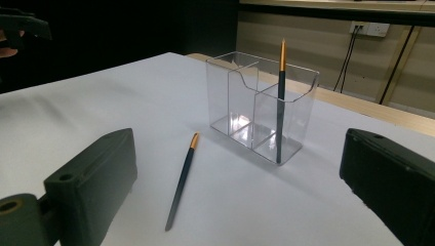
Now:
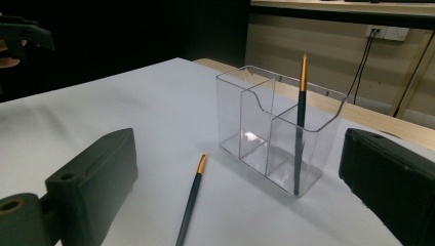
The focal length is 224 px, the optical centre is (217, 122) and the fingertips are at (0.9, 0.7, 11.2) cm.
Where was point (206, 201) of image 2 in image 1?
[198, 171]
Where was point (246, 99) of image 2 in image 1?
[233, 78]
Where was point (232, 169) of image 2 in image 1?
[222, 145]
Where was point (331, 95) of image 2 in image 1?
[308, 76]
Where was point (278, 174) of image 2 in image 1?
[263, 147]
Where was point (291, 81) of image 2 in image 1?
[273, 65]
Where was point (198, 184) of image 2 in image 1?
[191, 157]
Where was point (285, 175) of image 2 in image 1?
[269, 148]
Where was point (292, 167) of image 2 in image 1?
[274, 139]
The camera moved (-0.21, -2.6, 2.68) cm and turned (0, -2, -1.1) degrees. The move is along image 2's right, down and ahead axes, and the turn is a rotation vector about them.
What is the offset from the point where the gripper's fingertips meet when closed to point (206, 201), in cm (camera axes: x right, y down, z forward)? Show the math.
Same point in image 1: (198, 171)
Lens distortion: small
With the camera's turn undone = (198, 171) rotated by (0, 2, 1.1) degrees = (205, 171)
Parallax in y = 171 - 201 = -30 px
Pixels from centre = 171 - 122 = 49 px
Depth = (focal length * move down - pixels from centre * move ahead) / parallax = (224 * (-2.6) - 49 * 2.68) / (-30) = (-582.4 - 131.32) / (-30) = -713.72 / (-30) = 23.8 cm
Right of the camera = (x - centre x) * depth / focal length = (206 - 217) * 23.8 / 224 = -1.2 cm
Down from the camera = (y - centre y) * depth / focal length = (201 - 122) * 23.8 / 224 = 8.4 cm
From the fingertips = (right, down, depth) - fingertips = (-1.2, 8.4, 23.8) - (0.9, 0.7, 11.2) = (-2.1, 7.7, 12.6) cm
Is that point where the fingertips would close? no
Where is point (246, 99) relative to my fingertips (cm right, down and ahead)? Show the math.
Same point in image 1: (233, 78)
Lens distortion: small
With the camera's turn undone = (233, 78) rotated by (0, 2, 1.1) degrees = (242, 78)
Parallax in y = 78 - 99 = -21 px
Pixels from centre = 78 - 122 = -44 px
Depth = (focal length * move down - pixels from centre * move ahead) / parallax = (224 * (-2.6) - (-44) * 2.68) / (-21) = (-582.4 - (-117.92)) / (-21) = -464.48 / (-21) = 22.1 cm
Right of the camera = (x - centre x) * depth / focal length = (246 - 217) * 22.1 / 224 = 2.9 cm
Down from the camera = (y - centre y) * depth / focal length = (99 - 122) * 22.1 / 224 = -2.3 cm
From the fingertips = (right, down, depth) - fingertips = (2.9, -2.3, 22.1) - (0.9, 0.7, 11.2) = (2.0, -3.0, 10.9) cm
Is that point where the fingertips would close? no
